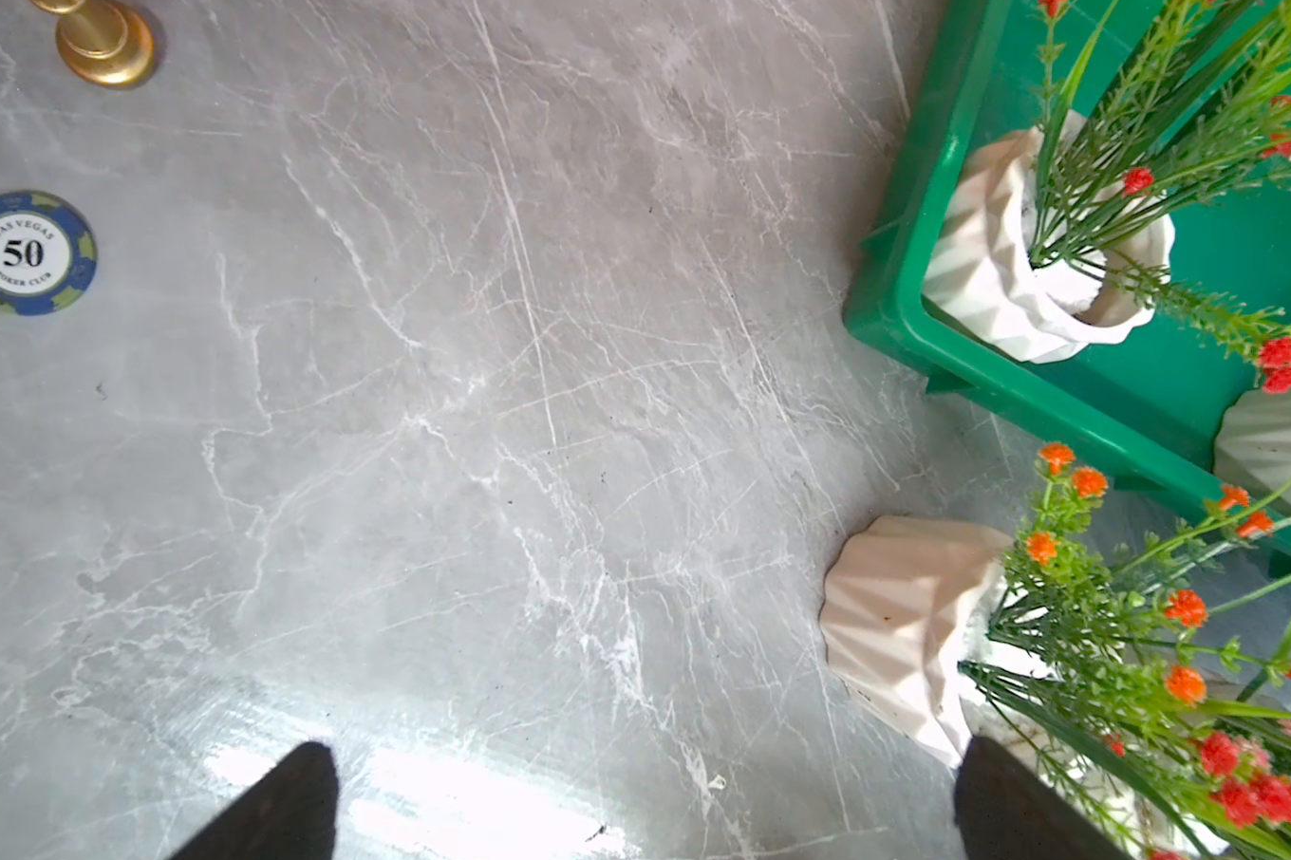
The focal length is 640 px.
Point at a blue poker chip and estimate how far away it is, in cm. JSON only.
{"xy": [28, 251], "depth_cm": 22.1}
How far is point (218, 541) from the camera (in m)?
0.234
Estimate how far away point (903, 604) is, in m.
0.249
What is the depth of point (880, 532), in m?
0.292
